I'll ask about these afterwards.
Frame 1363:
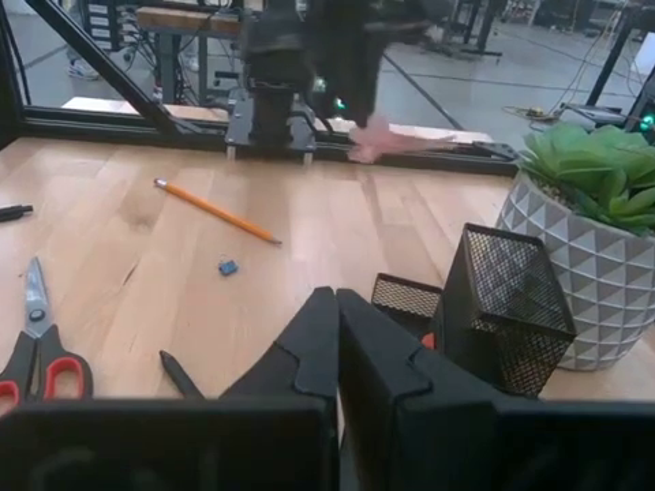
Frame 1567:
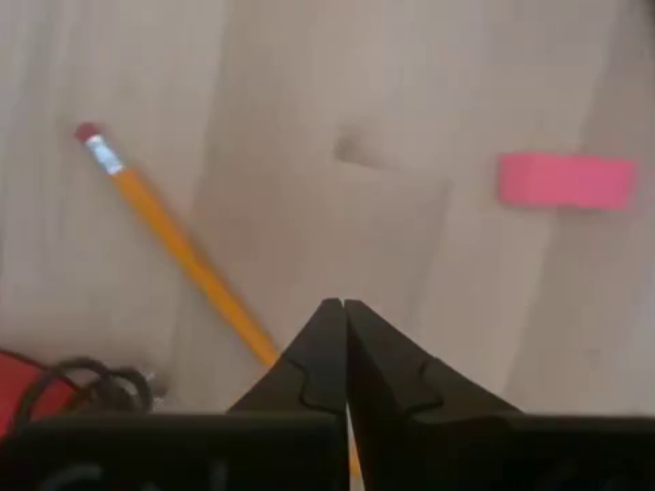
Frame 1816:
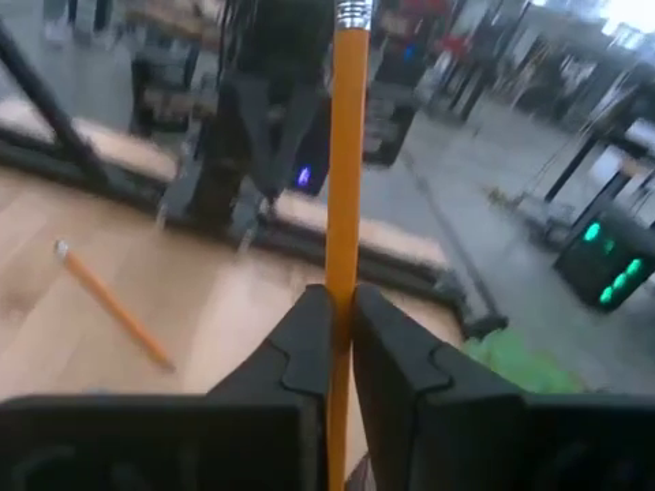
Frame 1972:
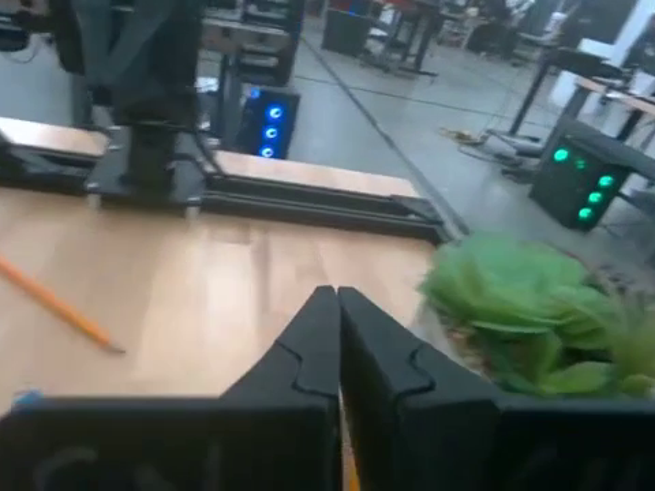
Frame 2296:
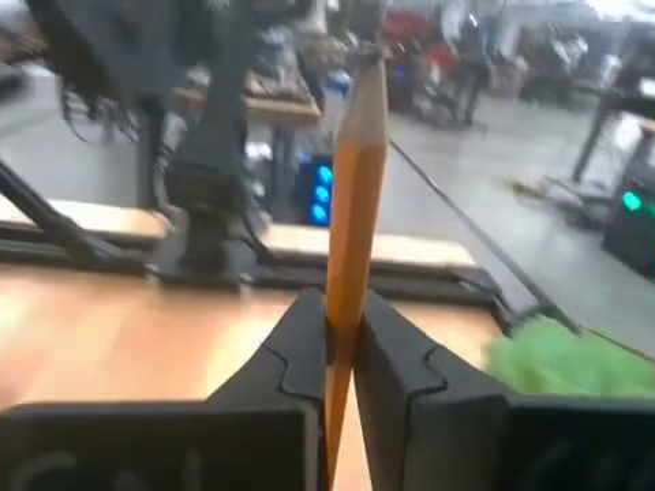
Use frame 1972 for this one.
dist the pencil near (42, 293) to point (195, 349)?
In the real scene, the pencil near (42, 293) and point (195, 349) are separated by 13 cm, point to point.

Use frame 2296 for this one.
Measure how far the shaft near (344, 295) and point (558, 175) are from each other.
The segment joining the shaft near (344, 295) and point (558, 175) has a length of 481 cm.

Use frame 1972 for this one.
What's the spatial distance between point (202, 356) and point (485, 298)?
The vector from point (202, 356) to point (485, 298) has a length of 21 cm.

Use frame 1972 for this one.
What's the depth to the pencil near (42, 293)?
The distance from the camera to the pencil near (42, 293) comes out to 34 cm.

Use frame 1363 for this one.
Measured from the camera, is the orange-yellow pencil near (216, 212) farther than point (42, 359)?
Yes.

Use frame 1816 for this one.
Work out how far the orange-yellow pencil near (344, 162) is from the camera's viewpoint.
In camera coordinates, the orange-yellow pencil near (344, 162) has a depth of 10 cm.

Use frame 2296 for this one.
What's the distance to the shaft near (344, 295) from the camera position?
The depth of the shaft near (344, 295) is 9 cm.

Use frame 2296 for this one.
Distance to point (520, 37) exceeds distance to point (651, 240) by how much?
The additional distance from the camera to point (520, 37), beyond point (651, 240), is 143 cm.

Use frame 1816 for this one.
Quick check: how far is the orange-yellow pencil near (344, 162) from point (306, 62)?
Straight-line distance, the orange-yellow pencil near (344, 162) to point (306, 62): 23 cm.

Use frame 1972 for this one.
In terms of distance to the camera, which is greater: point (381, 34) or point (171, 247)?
Of point (381, 34) and point (171, 247), the one farther from the camera is point (381, 34).

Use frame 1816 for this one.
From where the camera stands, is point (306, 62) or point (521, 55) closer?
Checking point (306, 62) against point (521, 55), the one with less depth is point (306, 62).

